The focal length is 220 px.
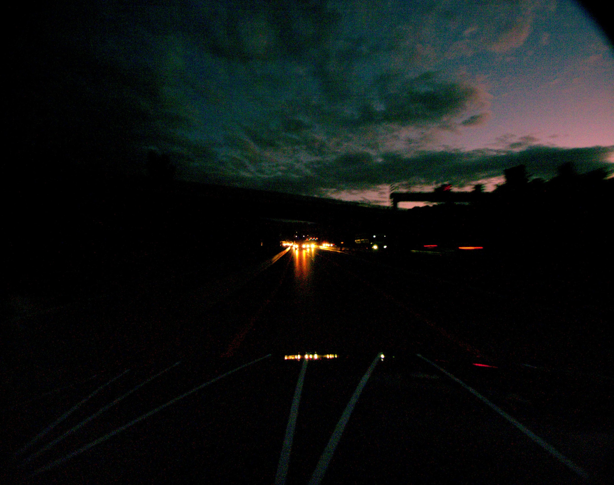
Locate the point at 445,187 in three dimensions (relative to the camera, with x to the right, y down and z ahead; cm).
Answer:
(1488, -622, 2329)

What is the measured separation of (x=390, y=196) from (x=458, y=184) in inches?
274

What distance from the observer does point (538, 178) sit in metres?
45.9

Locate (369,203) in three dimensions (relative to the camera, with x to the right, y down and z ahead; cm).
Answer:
(1063, -716, 3755)

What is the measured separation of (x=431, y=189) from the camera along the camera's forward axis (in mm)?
23379

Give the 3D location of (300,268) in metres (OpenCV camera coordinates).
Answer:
(-0.50, 1.50, 13.48)

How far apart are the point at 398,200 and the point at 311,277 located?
1756 centimetres

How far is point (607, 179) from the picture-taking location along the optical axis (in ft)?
93.0

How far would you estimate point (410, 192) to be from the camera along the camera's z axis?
23502 mm

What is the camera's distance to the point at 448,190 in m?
23.2

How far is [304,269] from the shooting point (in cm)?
1347

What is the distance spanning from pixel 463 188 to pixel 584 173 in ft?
72.3

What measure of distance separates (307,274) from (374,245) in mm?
35324

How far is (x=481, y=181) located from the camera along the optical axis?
76.5 ft

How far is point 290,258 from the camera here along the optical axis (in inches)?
868
